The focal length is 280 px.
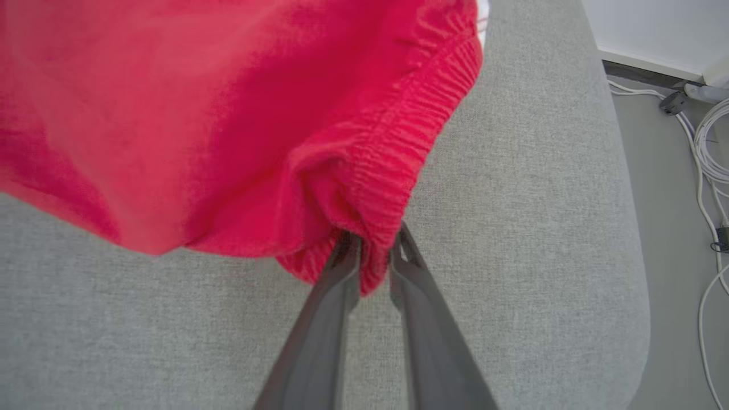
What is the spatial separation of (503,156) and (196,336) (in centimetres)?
17.6

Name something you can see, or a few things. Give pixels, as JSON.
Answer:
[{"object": "gathered elastic waistband", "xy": [410, 148]}]

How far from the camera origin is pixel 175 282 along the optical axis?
0.386 feet

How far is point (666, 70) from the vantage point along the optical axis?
65.2 centimetres

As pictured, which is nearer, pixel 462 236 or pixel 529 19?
pixel 462 236

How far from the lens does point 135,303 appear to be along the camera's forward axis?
0.115 meters

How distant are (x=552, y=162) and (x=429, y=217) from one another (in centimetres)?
8.7

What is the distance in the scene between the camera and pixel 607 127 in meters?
0.180

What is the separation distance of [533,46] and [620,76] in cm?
80.1

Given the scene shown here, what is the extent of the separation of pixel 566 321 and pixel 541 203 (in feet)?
0.211

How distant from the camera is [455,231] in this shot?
0.467 ft

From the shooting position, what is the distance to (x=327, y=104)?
11.5 cm

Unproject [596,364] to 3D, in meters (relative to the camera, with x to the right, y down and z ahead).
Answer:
(0.126, 0.088, 0.146)

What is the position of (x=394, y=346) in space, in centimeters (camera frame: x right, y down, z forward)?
(1.4, 6.6, 12.8)

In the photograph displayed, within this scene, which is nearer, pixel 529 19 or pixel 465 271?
pixel 465 271

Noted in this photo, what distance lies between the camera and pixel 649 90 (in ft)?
2.332

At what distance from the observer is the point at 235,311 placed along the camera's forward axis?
12.0cm

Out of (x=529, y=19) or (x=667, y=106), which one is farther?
(x=667, y=106)
